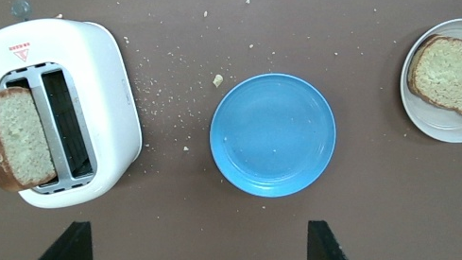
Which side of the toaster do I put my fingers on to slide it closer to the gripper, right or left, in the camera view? left
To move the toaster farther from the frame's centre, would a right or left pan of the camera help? right
